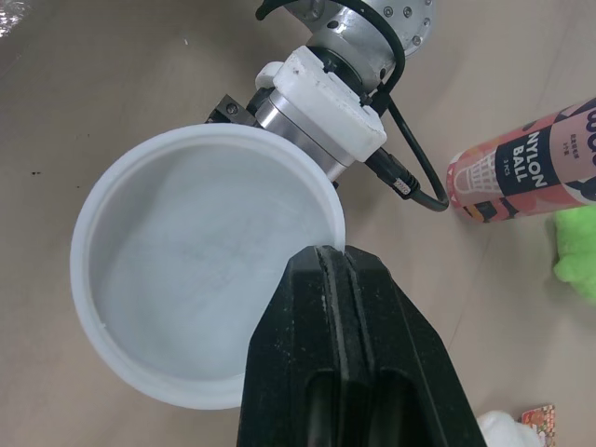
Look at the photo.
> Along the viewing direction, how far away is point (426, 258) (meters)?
0.294 metres
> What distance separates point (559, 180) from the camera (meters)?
0.227 metres
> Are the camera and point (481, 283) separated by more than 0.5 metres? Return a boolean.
false
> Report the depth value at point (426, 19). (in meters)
0.213 metres
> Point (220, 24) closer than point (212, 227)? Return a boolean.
false
